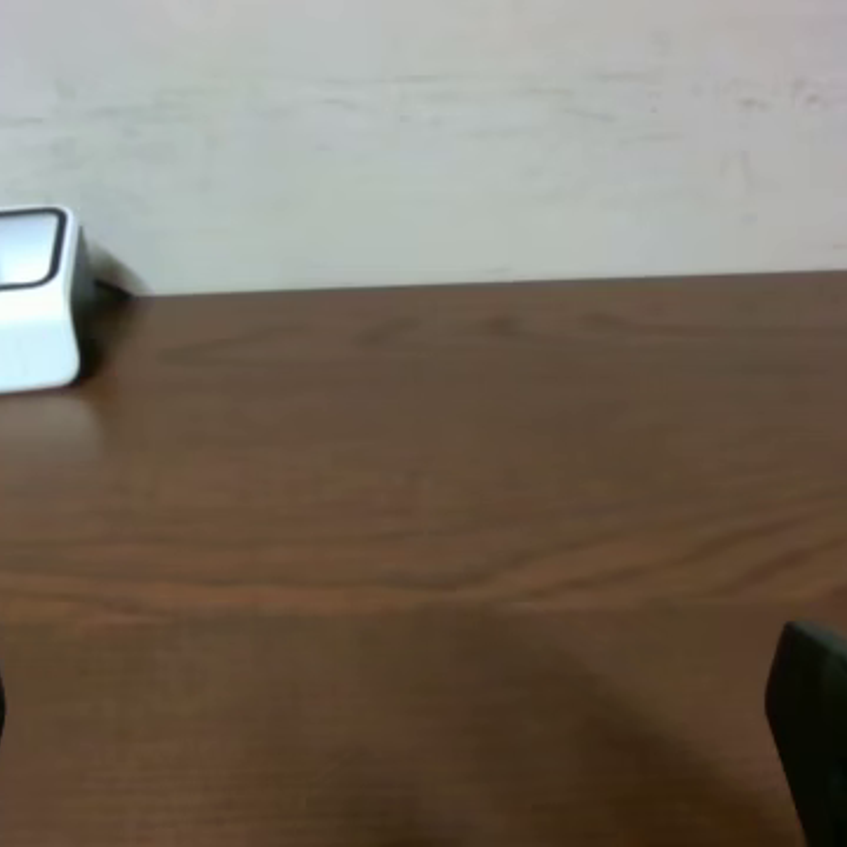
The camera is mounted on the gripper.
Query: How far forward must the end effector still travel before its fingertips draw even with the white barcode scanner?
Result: 0.386 metres
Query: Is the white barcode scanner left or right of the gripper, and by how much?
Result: left 0.226 metres
